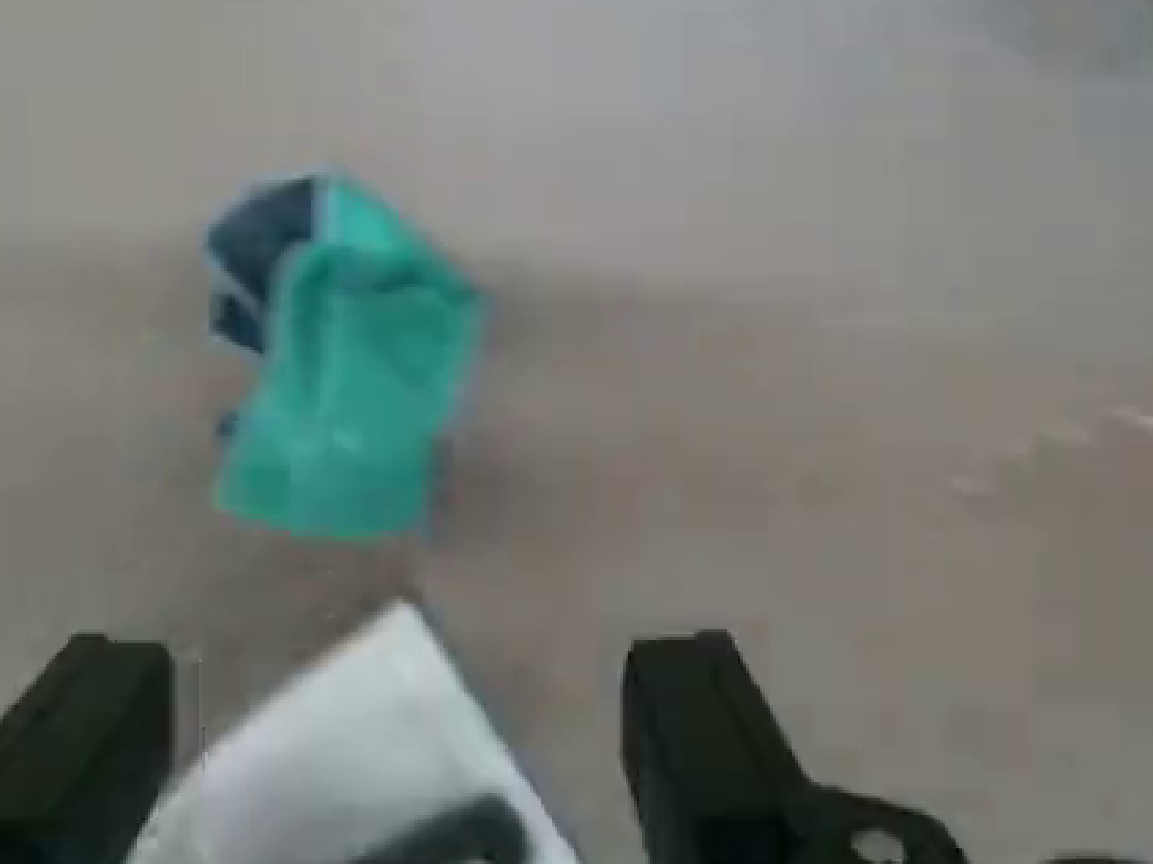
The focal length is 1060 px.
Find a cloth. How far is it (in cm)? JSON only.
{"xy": [337, 375], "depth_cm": 37.3}
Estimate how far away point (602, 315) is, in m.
0.411
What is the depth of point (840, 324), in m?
0.408
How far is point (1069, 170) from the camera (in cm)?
39.2
